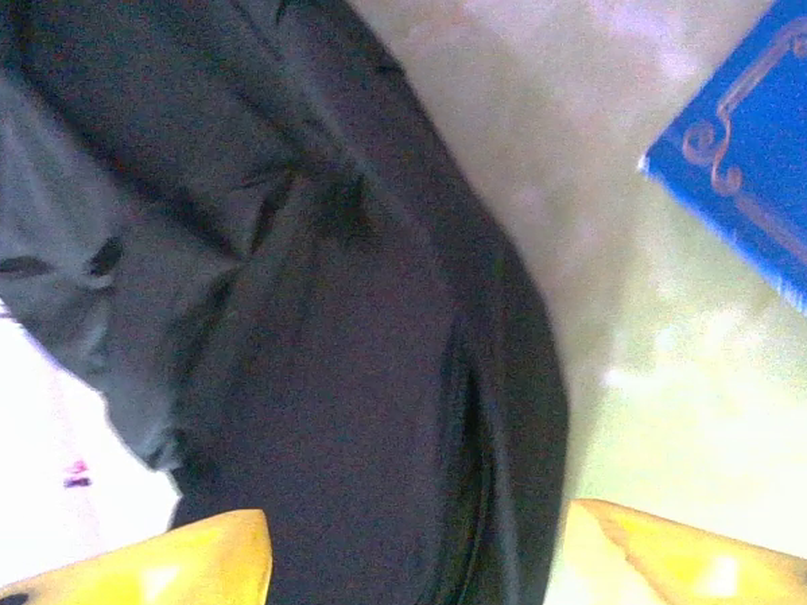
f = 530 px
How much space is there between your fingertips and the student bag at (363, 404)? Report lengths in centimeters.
11.8
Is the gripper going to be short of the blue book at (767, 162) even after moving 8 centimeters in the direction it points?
no
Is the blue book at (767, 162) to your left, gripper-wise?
no
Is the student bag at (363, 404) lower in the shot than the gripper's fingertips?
no
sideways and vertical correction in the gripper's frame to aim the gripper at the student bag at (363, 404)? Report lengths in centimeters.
left by 1.9; down by 4.5
